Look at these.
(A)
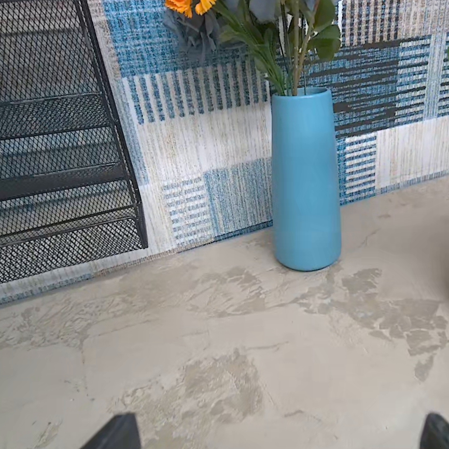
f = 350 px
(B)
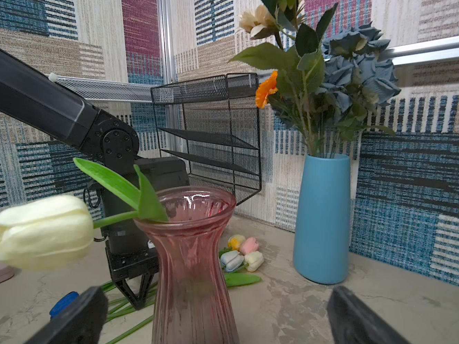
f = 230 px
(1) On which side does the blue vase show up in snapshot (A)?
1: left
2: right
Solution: 2
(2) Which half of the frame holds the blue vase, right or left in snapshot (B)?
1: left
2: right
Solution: 2
